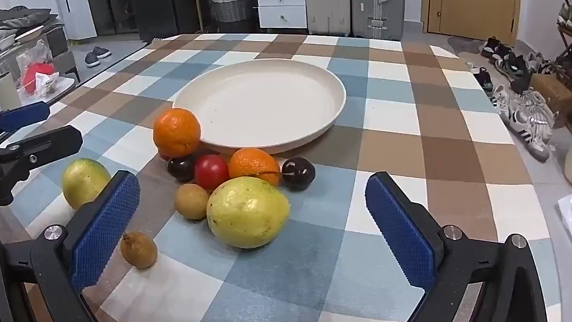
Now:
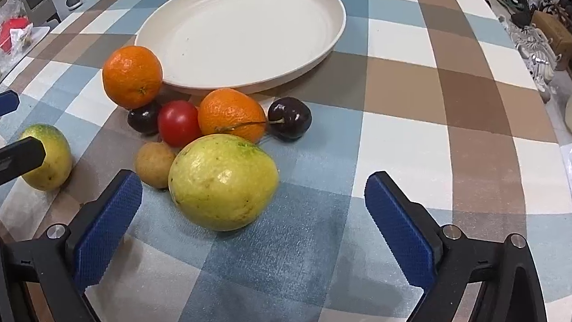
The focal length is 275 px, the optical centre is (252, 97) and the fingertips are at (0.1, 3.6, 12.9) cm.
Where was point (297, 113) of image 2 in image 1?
[304, 168]
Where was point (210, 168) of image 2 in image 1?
[242, 195]
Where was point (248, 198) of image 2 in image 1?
[269, 219]
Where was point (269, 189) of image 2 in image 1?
[283, 215]
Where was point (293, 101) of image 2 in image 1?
[301, 160]
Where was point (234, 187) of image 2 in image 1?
[259, 210]
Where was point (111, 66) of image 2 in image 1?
[163, 121]
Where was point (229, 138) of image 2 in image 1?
[255, 179]
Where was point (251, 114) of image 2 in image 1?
[270, 166]
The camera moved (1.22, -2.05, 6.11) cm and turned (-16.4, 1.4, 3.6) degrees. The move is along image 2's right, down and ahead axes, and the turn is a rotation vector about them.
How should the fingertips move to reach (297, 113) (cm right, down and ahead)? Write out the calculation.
Same point in image 1: (304, 168)
Lens distortion: too large to triangulate
Depth ≈ 19.1 cm
Right of the camera = (x - centre x) · depth / focal length = (297 - 252) · 19.1 / 275 = 3.1 cm
Down from the camera = (y - centre y) · depth / focal length = (113 - 97) · 19.1 / 275 = 1.1 cm
Offset = (right, down, depth) - fingertips = (3.1, 1.1, 19.1) - (0.1, 3.6, 12.9) = (3.0, -2.5, 6.2) cm
If I closed now, would that point be between the fingertips? no
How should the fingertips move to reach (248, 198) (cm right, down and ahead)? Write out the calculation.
Same point in image 1: (269, 219)
Lens distortion: too large to triangulate
Depth ≈ 13.2 cm
Right of the camera ≈ -0.2 cm
Down from the camera ≈ 5.0 cm
Offset = (right, down, depth) - fingertips = (-0.2, 5.0, 13.2) - (0.1, 3.6, 12.9) = (-0.3, 1.4, 0.3) cm
If I closed now, would that point be between the fingertips? maybe
